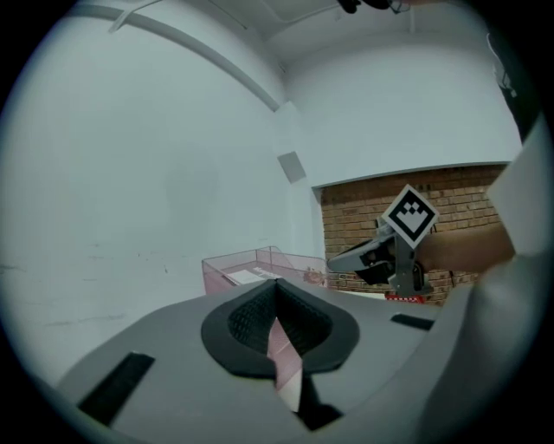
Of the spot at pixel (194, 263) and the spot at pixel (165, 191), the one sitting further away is the spot at pixel (194, 263).
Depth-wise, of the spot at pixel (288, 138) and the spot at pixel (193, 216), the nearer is the spot at pixel (193, 216).
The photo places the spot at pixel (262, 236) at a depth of 0.68 m.
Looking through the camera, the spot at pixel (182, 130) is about 0.36 m away.
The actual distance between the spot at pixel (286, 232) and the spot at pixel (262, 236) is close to 0.24 m.
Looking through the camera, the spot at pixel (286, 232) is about 0.88 m away.
